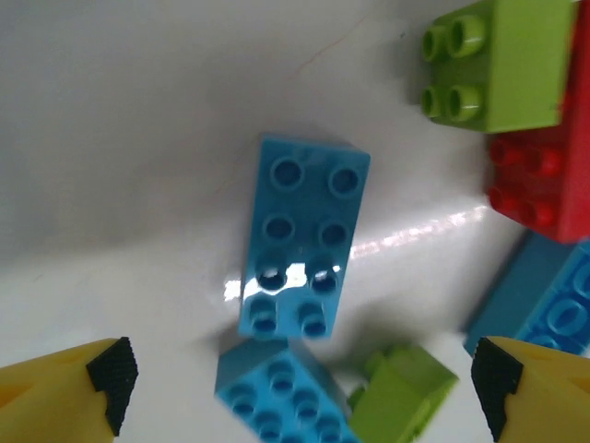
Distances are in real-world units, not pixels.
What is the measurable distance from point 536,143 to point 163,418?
17.0cm

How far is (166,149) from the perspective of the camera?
0.114 metres

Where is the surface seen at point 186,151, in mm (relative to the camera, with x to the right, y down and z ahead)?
(-35, -22, 115)

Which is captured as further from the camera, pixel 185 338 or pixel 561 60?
pixel 185 338

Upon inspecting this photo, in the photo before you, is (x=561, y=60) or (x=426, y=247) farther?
(x=426, y=247)

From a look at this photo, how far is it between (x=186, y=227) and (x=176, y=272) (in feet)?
0.058

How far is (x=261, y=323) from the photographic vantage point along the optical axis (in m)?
0.117

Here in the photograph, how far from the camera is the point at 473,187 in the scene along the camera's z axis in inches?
5.12

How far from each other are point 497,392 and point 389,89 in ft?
0.293

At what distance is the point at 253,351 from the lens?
0.434 feet

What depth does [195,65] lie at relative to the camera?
10.7cm

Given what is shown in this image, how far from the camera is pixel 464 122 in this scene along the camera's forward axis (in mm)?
100

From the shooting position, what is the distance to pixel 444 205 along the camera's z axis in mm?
131

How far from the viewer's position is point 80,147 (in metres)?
0.111

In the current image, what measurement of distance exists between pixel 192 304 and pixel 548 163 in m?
0.123

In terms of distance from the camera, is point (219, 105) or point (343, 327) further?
point (343, 327)

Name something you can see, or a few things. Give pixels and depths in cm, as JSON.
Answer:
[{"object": "blue lego", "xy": [302, 249], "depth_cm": 10.9}]

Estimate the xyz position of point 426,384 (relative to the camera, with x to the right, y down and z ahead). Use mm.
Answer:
(46, 57, 125)
